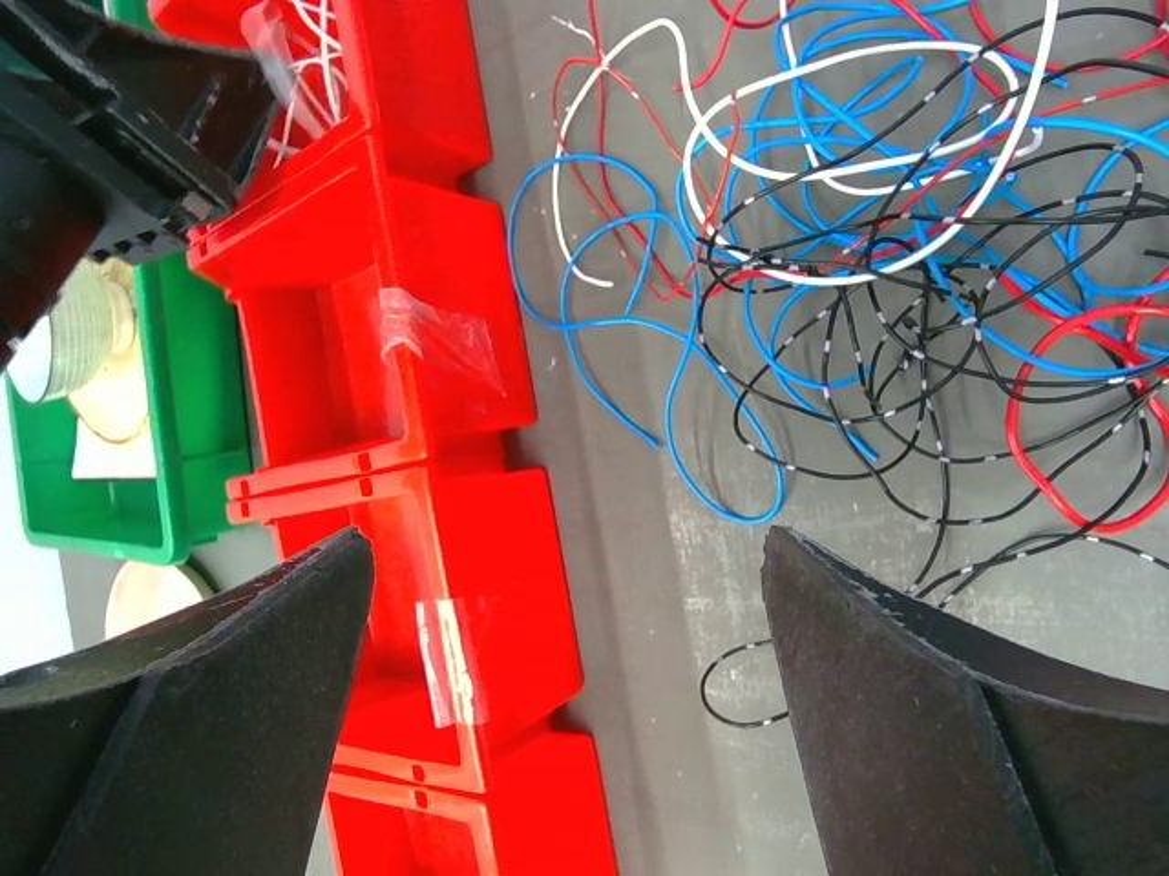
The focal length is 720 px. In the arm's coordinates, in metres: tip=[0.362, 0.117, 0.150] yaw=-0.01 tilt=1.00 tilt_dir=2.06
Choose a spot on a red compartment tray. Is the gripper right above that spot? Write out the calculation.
Red compartment tray: at (388, 354)
Going straight down, the gripper lands at: (793, 488)
Offset right in the picture ≈ -0.120 m
Offset up in the picture ≈ 0.047 m
Picture right, in the arm's axes = (cos(yaw), sin(yaw)) = (cos(-0.01), sin(-0.01)) = (1.000, -0.010)
Picture up, in the arm's axes = (-sin(yaw), cos(yaw)) = (0.010, 1.000)
Move = offset right * picture right + offset up * picture up = -0.120 * (1.000, -0.010) + 0.047 * (0.010, 1.000) = (-0.120, 0.048) m
Goal = tip + move = (0.362, 0.117) + (-0.120, 0.048) = (0.242, 0.165) m
Distance to move = sqrt((-0.120)^2 + 0.048^2) = 0.129 m
Lined up (within 0.02 m)? 0.129 >= 0.02, so no
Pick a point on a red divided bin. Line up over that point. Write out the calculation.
Red divided bin: at (468, 661)
Going straight down, the gripper lands at: (793, 488)
Offset right in the picture ≈ -0.093 m
Offset up in the picture ≈ -0.064 m
Picture right, in the arm's axes = (cos(yaw), sin(yaw)) = (cos(-0.01), sin(-0.01)) = (1.000, -0.010)
Picture up, in the arm's axes = (-sin(yaw), cos(yaw)) = (0.010, 1.000)
Move = offset right * picture right + offset up * picture up = -0.093 * (1.000, -0.010) + (-0.064) * (0.010, 1.000) = (-0.094, -0.063) m
Goal = tip + move = (0.362, 0.117) + (-0.094, -0.063) = (0.268, 0.054) m
Distance to move = sqrt((-0.094)^2 + (-0.063)^2) = 0.113 m
Lined up to begin with (within 0.02 m)? 0.113 >= 0.02, so no
